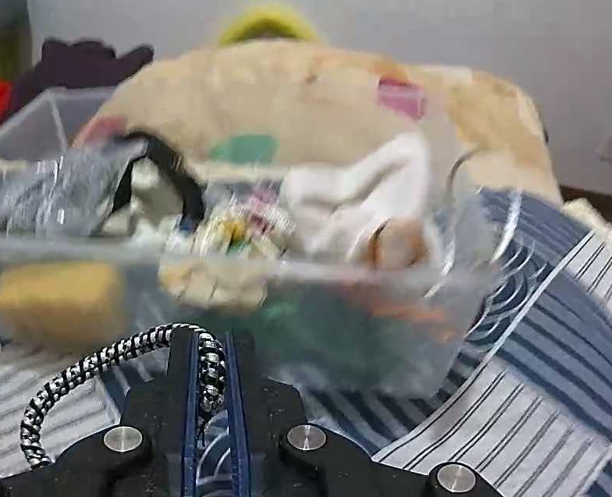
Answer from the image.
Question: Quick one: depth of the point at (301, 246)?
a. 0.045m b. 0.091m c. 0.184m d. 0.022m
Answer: c

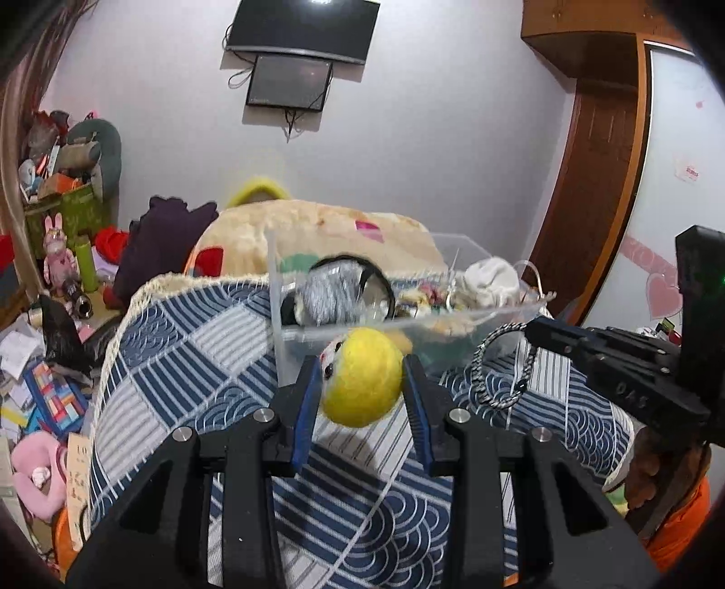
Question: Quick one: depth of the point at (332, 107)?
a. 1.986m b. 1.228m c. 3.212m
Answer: b

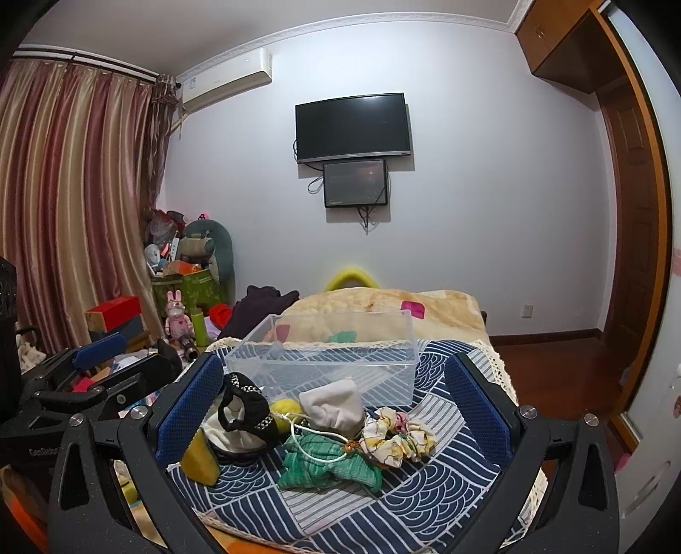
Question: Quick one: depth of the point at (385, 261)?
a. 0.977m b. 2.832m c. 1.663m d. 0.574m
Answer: c

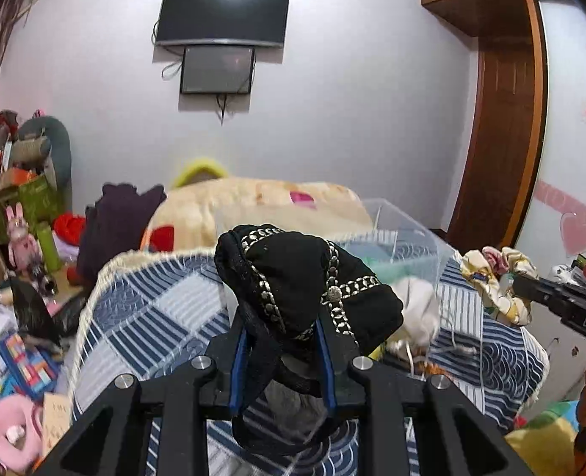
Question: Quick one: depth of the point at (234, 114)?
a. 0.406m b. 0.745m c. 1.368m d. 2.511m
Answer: c

